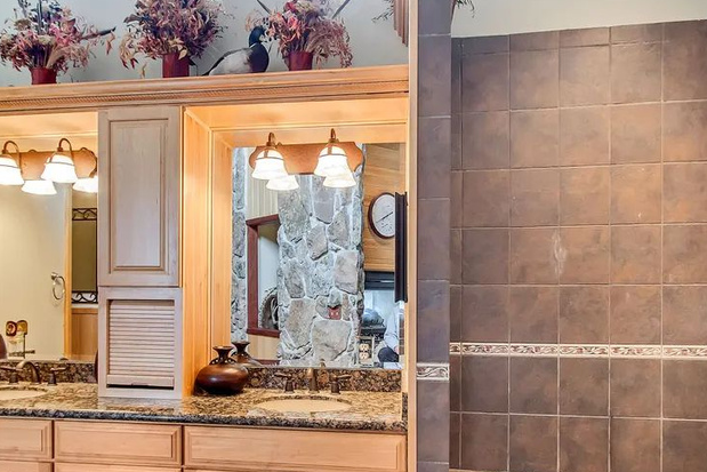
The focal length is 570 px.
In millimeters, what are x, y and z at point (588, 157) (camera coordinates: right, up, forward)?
(979, 320, 2509)

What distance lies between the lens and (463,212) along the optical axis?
2.56 metres

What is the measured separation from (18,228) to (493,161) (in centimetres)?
221

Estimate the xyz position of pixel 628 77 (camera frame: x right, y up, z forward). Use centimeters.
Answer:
(113, 64, 252)

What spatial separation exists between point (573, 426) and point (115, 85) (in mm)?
2351

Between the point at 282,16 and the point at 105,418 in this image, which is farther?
the point at 282,16

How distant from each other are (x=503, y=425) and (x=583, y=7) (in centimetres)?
181

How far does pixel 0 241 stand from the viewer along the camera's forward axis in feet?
8.60

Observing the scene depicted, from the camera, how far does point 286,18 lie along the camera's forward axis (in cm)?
234

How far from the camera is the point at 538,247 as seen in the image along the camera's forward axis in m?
2.51

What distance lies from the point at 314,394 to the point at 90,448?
870 mm

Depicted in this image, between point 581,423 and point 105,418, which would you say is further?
point 581,423

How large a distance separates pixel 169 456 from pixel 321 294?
3.03 feet

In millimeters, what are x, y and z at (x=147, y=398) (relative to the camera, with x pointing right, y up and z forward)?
(-807, -637, 2146)

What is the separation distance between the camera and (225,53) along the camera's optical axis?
2.68 metres

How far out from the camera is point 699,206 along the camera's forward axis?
2.43 metres

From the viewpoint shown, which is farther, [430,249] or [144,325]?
[144,325]

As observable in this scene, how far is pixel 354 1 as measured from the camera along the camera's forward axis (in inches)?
103

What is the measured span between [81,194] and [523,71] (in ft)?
6.71

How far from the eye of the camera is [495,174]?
2.56 m

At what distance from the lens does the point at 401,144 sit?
2.57 metres
